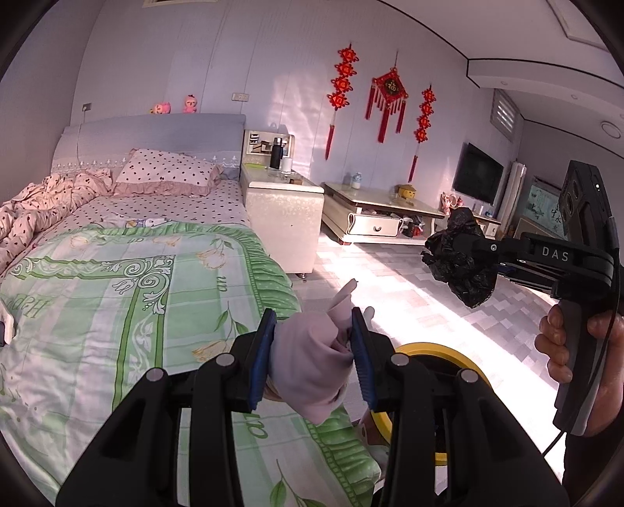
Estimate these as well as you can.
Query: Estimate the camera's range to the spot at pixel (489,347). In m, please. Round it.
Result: approximately 1.2m
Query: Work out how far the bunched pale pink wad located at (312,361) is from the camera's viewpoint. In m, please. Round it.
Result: approximately 0.1m
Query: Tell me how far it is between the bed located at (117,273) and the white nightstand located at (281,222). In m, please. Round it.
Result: approximately 1.0m
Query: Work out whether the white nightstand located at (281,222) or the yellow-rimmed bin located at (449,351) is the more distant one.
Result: the white nightstand
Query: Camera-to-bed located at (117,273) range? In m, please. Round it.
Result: approximately 0.5m
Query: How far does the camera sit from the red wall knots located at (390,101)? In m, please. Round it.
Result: approximately 2.3m
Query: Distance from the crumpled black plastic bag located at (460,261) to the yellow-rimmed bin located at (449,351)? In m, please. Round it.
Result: approximately 0.4m
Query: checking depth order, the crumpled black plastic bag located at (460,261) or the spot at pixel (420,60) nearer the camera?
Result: the crumpled black plastic bag located at (460,261)
